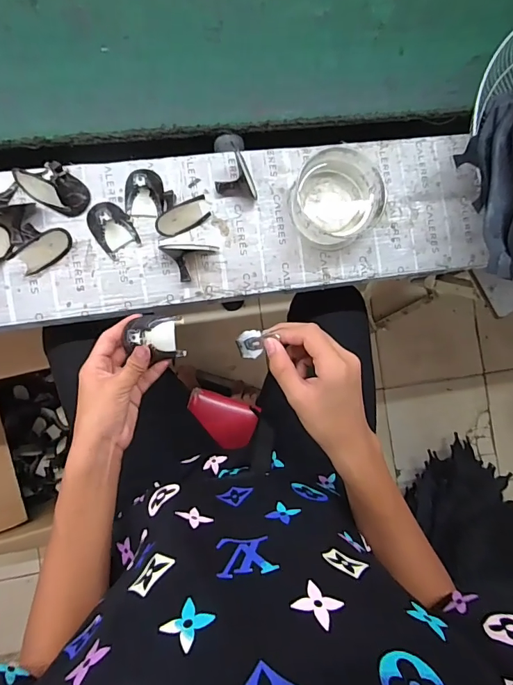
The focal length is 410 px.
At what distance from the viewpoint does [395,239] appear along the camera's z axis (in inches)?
23.36

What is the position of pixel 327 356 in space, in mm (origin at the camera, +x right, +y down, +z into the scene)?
(63, 12, 361)

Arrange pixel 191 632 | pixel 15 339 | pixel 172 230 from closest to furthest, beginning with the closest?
1. pixel 191 632
2. pixel 172 230
3. pixel 15 339

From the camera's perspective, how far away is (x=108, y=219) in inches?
19.71

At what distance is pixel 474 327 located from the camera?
1477 millimetres

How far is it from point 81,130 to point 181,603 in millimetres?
578

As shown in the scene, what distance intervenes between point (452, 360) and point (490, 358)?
13.3cm

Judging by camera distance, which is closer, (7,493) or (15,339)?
(7,493)

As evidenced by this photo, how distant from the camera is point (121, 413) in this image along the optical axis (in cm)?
44.2

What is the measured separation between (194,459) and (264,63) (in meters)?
0.558

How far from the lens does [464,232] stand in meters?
0.611

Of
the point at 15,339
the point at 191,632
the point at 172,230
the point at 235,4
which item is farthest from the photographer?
the point at 15,339

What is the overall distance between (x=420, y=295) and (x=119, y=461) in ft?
4.110

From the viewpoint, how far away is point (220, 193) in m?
0.561

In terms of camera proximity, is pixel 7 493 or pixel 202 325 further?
pixel 202 325

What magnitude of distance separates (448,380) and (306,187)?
1.172 m

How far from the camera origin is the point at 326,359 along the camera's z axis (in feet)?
1.187

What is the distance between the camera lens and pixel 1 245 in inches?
20.07

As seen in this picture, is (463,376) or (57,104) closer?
(57,104)

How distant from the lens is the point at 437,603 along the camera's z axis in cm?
38.9

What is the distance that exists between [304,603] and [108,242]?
1.519ft

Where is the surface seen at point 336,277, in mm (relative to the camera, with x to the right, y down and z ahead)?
(113, -92, 582)

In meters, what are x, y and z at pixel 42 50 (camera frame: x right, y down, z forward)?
(-0.291, -0.395, 0.557)
